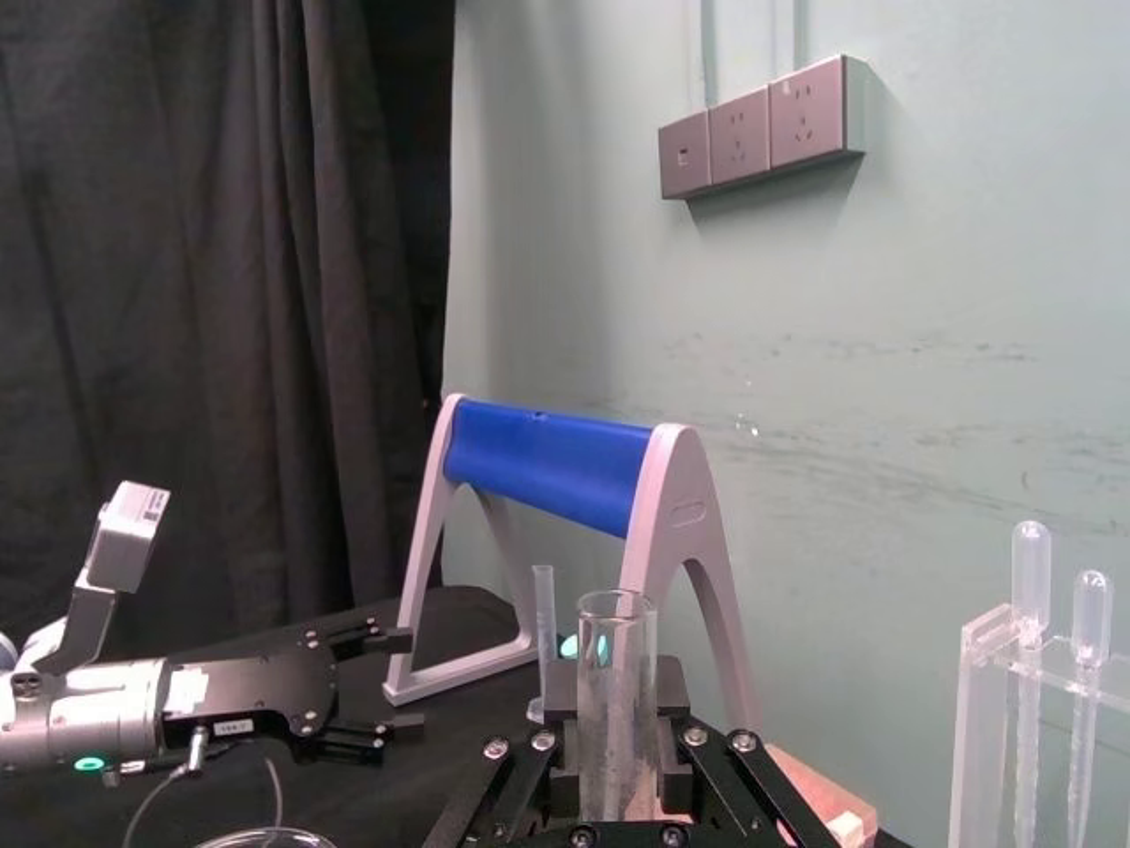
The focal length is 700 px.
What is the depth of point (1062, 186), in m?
0.55
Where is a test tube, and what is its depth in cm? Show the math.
Position in the image: (618, 725)
Edge pixels: (578, 705), (655, 705)
Apparent size = 655 - 578 = 77 px
Real size ≈ 1.7 cm
Depth = focal length × real size / apparent size = 700 × 1.7 / 77 = 15.5 cm
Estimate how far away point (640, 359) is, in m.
1.00
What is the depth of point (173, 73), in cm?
108.1
